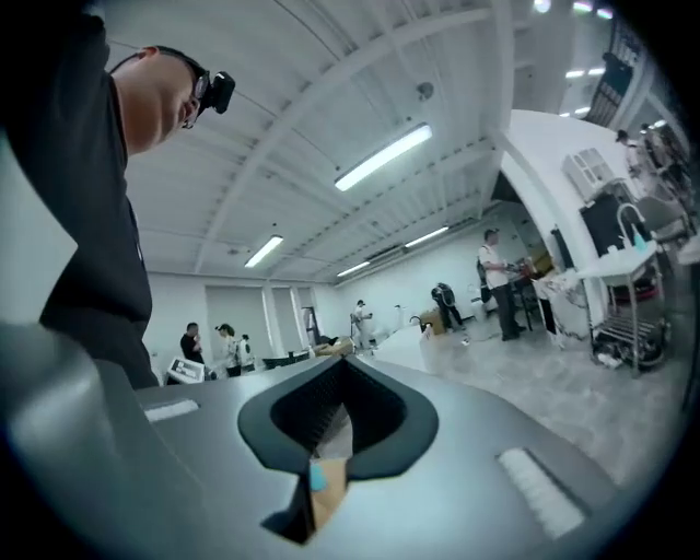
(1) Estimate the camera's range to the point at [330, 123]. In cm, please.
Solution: 126.0
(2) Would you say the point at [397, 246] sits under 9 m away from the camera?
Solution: Yep.
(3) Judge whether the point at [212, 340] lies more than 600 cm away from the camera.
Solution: Nope.
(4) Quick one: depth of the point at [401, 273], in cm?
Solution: 536.1
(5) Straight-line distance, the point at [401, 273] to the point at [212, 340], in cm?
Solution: 554.5
